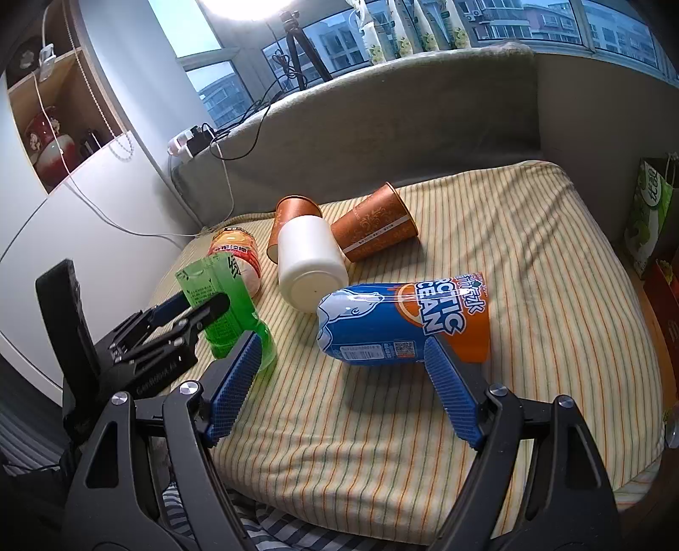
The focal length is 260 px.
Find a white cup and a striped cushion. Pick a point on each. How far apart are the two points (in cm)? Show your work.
White cup: at (312, 270), depth ≈ 23.7 cm
Striped cushion: at (357, 450), depth ≈ 15.7 cm
Gap in the image plane ≈ 13.7 cm
Depth gap = 23.7 − 15.7 = 8.0 cm
Straight-line distance = √(gap in the image plane² + depth gap²) = √(13.7² + 8.0²) = 15.9 cm
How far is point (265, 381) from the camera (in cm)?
23.7
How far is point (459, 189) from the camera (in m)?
0.323
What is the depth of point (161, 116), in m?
0.545
